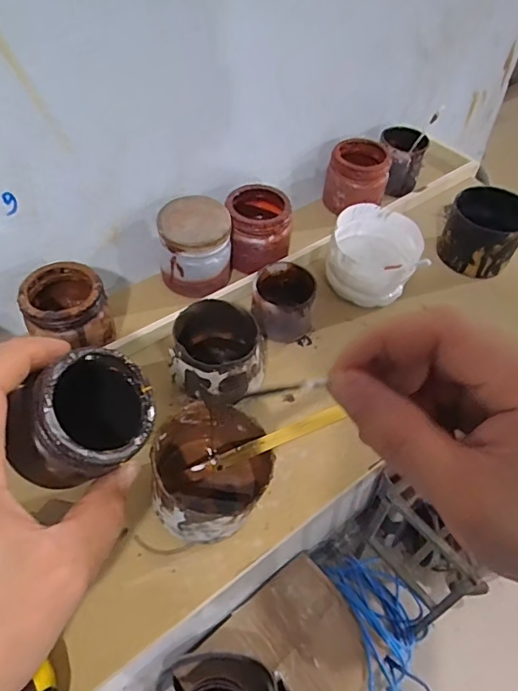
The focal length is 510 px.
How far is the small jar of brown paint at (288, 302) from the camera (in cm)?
38.7
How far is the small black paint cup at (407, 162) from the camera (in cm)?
50.1
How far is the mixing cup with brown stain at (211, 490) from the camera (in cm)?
30.3
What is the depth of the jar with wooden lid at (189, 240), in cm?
39.9
